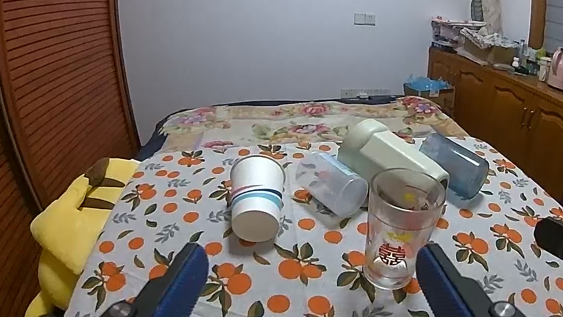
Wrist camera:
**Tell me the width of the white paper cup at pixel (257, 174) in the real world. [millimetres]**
56 mm

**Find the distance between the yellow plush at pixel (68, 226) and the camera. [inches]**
16 in

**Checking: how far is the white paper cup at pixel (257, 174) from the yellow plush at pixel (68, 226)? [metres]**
0.40 m

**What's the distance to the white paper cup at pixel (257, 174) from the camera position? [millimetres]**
336 mm

